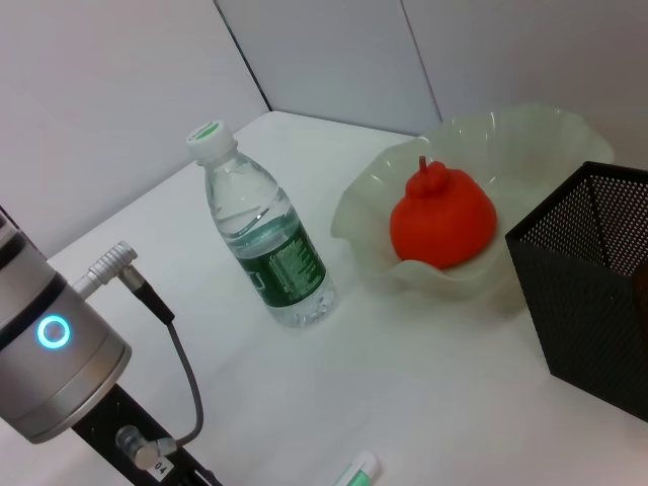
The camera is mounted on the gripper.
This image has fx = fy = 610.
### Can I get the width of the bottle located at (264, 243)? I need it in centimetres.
I'd estimate 5.6 cm.

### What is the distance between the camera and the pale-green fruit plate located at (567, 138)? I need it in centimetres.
47.8 cm.

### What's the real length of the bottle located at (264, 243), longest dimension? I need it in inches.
It's 6.9 in long.

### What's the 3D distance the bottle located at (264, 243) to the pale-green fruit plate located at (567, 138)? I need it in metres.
Estimated: 0.247 m.

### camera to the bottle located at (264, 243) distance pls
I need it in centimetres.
The camera is 45.3 cm from the bottle located at (264, 243).

